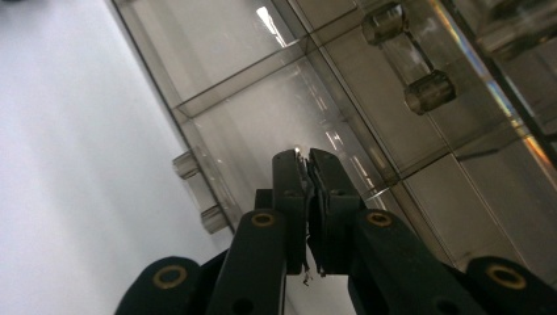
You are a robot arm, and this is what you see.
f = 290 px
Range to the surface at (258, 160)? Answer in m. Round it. Roughly 0.14 m
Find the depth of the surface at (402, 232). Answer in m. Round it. Roughly 0.06 m
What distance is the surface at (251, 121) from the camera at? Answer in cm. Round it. Roughly 14 cm
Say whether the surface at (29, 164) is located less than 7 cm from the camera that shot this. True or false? False
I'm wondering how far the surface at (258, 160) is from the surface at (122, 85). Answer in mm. Roughly 77 mm
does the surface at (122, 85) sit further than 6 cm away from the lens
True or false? True
